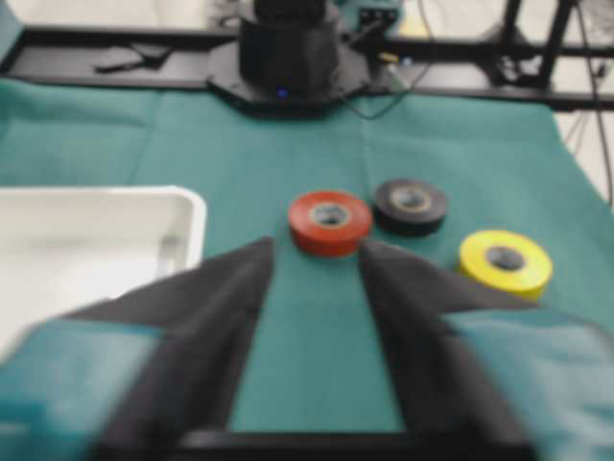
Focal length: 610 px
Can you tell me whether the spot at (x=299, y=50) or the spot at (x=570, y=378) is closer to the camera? The spot at (x=570, y=378).
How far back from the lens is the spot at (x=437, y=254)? Approx. 140 millimeters.
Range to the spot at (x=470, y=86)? Approx. 799 millimeters.
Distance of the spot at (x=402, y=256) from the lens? Approx. 162 millimeters.
